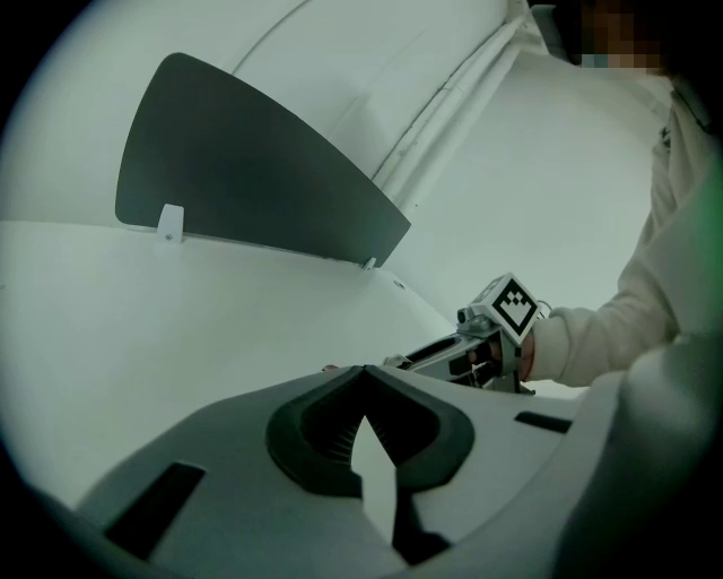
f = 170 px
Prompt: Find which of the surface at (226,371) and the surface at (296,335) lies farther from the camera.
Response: the surface at (296,335)

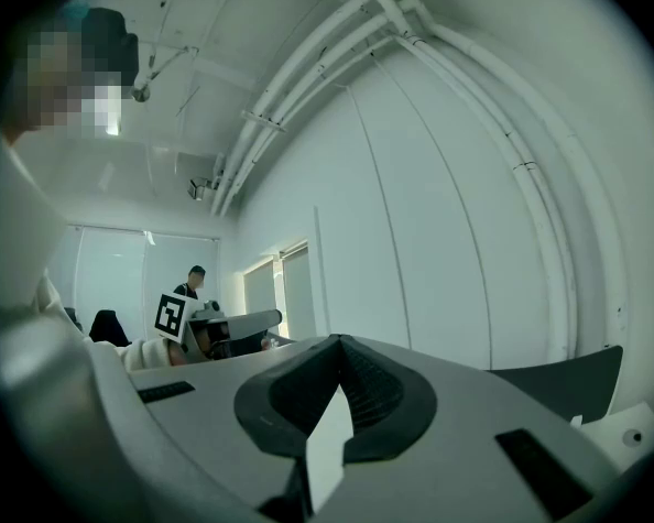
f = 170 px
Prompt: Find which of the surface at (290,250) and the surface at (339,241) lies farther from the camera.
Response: the surface at (290,250)

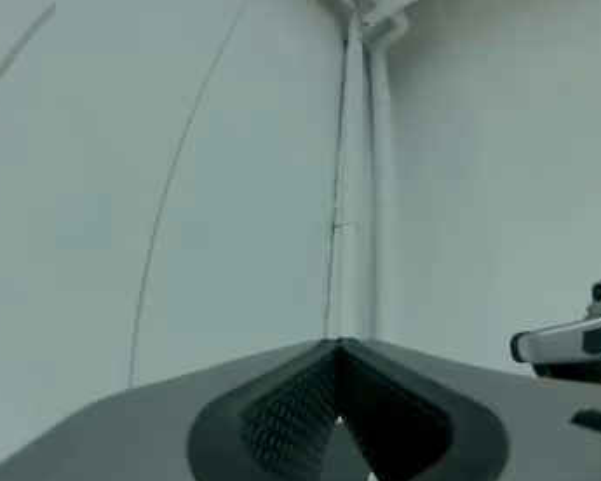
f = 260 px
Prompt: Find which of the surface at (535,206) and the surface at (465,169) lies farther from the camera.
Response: the surface at (465,169)

